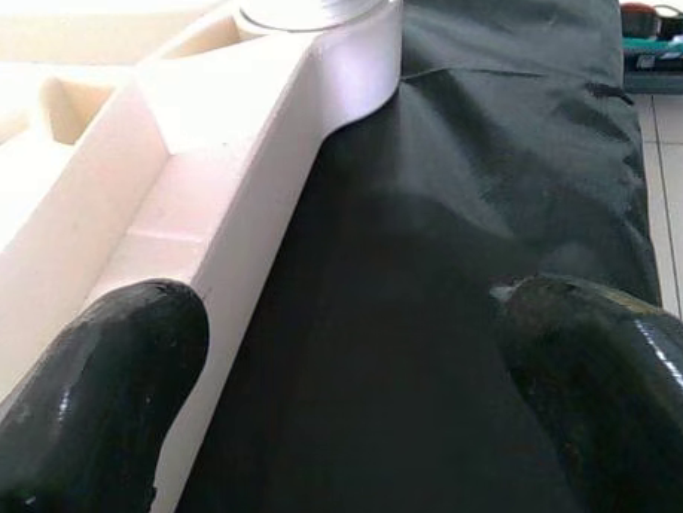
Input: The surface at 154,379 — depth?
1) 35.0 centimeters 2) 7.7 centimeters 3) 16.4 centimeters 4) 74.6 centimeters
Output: 2
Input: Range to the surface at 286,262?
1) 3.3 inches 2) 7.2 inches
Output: 2
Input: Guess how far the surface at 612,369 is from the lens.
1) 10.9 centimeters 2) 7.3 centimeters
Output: 2
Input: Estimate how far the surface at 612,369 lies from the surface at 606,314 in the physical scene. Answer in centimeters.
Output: 0.7 centimeters
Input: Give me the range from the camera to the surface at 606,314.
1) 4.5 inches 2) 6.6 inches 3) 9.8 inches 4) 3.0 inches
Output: 4
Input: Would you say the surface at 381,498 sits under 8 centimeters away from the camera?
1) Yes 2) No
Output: 2
